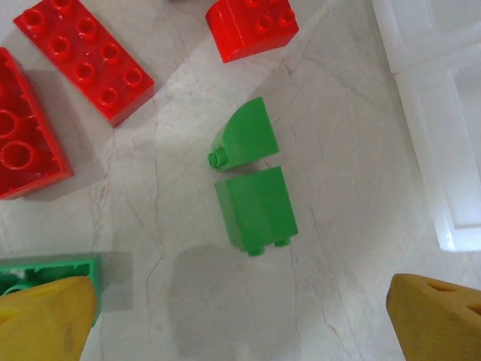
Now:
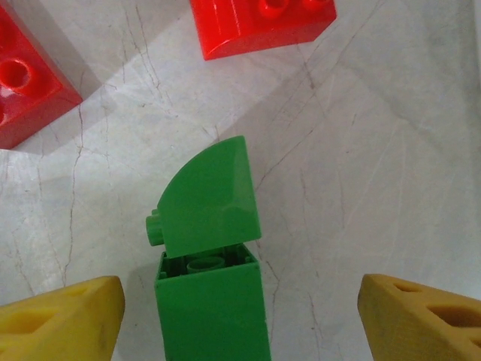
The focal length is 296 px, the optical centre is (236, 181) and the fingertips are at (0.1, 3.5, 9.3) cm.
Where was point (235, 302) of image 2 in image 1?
[272, 189]
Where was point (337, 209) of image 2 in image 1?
[317, 147]
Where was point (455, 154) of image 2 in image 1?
[383, 106]
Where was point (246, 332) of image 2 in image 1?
[280, 207]
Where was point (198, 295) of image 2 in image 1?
[251, 186]
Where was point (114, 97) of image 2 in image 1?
[173, 90]
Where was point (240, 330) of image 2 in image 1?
[277, 206]
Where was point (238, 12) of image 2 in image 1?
[241, 32]
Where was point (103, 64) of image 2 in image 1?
[164, 71]
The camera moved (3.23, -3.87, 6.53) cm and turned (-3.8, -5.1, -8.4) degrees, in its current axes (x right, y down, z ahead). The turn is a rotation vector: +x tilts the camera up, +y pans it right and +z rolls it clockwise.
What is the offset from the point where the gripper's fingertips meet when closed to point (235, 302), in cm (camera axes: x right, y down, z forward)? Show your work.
Same point in image 1: (272, 189)
Lens distortion: small
Without the rotation = (272, 189) rotated by (3.8, 5.1, 8.4) degrees = (299, 177)
Parallax in y = 177 - 302 = -125 px
Pixels from centre = 177 - 181 = -4 px
Depth = (focal length · move down - pixels from centre · move ahead) / parallax = (296 · (-3.87) - (-4) · 6.53) / (-125) = (-1145.52 - (-26.12)) / (-125) = -1119.4 / (-125) = 9.0 cm
Right of the camera = (x - centre x) · depth / focal length = (235 - 236) · 9.0 / 296 = 0.0 cm
Down from the camera = (y - centre y) · depth / focal length = (302 - 181) · 9.0 / 296 = 3.7 cm
From the fingertips = (right, down, depth) - fingertips = (0.0, 3.7, 9.0) - (0.1, 3.5, 9.3) = (-0.1, 0.2, -0.3) cm
Would closing now pinch that exact spot? yes
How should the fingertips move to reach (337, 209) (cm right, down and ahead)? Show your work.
Same point in image 1: (317, 147)
Lens distortion: small
Without the rotation = (317, 147) rotated by (3.8, 5.1, 8.4) degrees = (353, 140)
Parallax in y = 140 - 209 = -69 px
Pixels from centre = 140 - 181 = -41 px
Depth = (focal length · move down - pixels from centre · move ahead) / parallax = (296 · (-3.87) - (-41) · 6.53) / (-69) = (-1145.52 - (-267.73)) / (-69) = -877.79 / (-69) = 12.7 cm
Right of the camera = (x - centre x) · depth / focal length = (337 - 236) · 12.7 / 296 = 4.3 cm
Down from the camera = (y - centre y) · depth / focal length = (209 - 181) · 12.7 / 296 = 1.2 cm
From the fingertips = (right, down, depth) - fingertips = (4.3, 1.2, 12.7) - (0.1, 3.5, 9.3) = (4.2, -2.3, 3.4) cm
Would closing now pinch that exact spot? no
